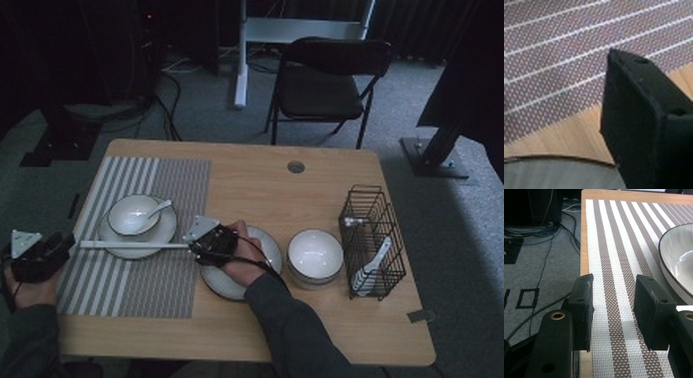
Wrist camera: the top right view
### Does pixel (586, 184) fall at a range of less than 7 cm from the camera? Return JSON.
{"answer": false}

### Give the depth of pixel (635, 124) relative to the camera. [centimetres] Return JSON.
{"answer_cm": 8.8}

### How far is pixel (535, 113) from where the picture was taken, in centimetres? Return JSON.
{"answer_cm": 17.5}

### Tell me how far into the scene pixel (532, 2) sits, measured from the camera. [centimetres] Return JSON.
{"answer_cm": 19.7}

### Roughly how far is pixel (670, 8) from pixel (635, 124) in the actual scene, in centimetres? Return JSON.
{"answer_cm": 17.1}

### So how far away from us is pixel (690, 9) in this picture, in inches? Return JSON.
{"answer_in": 10.0}

